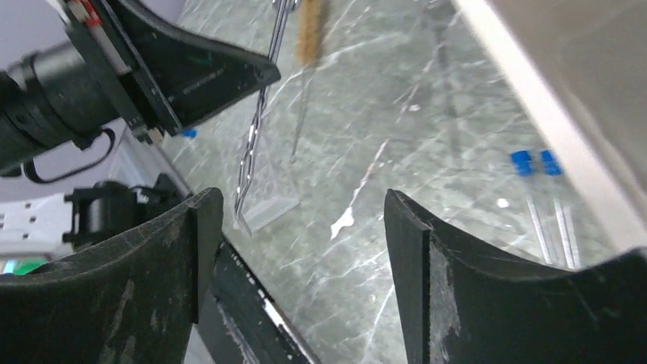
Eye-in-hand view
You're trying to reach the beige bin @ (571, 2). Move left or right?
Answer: right
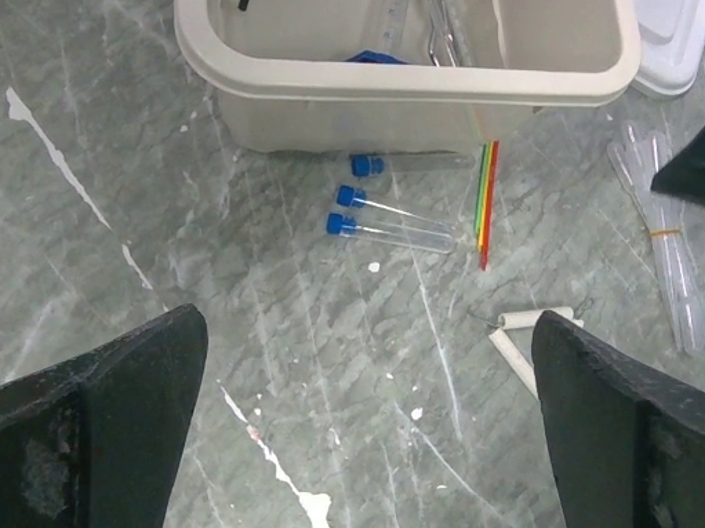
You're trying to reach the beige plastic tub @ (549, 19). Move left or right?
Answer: right
